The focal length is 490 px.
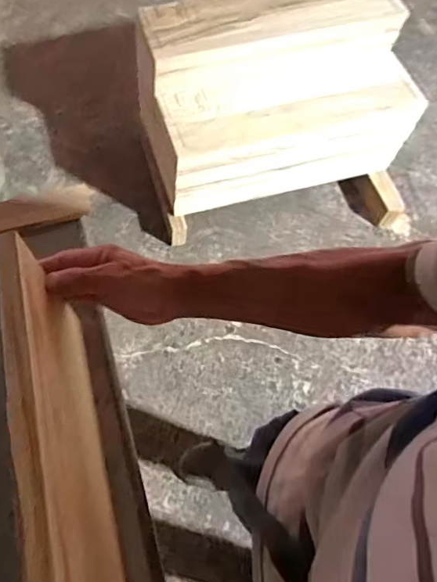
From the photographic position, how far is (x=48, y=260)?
16.97 inches

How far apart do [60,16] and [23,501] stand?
74.67 inches

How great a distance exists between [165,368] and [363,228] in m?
0.73

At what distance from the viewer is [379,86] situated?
50.64 inches

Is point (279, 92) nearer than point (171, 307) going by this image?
No

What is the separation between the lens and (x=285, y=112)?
3.965 ft

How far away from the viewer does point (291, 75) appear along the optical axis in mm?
1259

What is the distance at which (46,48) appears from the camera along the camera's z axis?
159.5 centimetres

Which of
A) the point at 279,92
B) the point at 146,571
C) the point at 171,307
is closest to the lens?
the point at 171,307

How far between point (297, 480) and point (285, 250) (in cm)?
110.9

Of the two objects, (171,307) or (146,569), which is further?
(146,569)

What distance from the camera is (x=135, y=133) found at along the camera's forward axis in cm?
158.7

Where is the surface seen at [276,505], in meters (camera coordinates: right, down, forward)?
(0.049, 0.197, 0.489)

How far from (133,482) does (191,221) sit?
1.04 m

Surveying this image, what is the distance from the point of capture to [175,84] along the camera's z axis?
1.19 meters

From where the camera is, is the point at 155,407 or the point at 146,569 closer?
the point at 146,569

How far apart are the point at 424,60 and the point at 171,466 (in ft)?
5.17

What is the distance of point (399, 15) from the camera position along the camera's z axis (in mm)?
1231

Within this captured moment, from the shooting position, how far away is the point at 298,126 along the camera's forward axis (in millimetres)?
1230

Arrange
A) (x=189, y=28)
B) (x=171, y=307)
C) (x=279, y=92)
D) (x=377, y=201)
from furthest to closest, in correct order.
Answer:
(x=377, y=201) > (x=279, y=92) > (x=189, y=28) > (x=171, y=307)

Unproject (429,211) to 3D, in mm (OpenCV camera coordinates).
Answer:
(617, -248, 1552)

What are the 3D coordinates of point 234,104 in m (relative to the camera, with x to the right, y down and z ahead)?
(0.037, -0.486, 1.237)

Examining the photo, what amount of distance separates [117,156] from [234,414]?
0.86 metres
